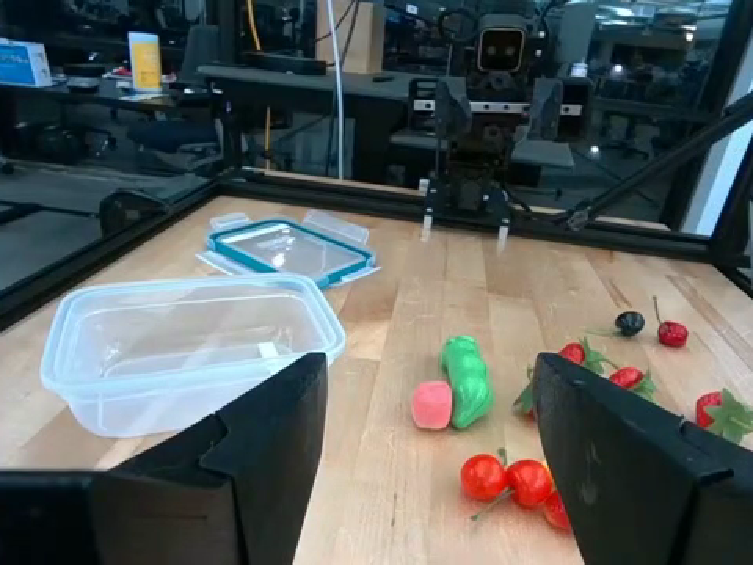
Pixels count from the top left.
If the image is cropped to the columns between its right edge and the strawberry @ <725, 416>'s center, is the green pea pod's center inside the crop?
no
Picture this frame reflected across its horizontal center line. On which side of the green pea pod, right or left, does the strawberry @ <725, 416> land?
right
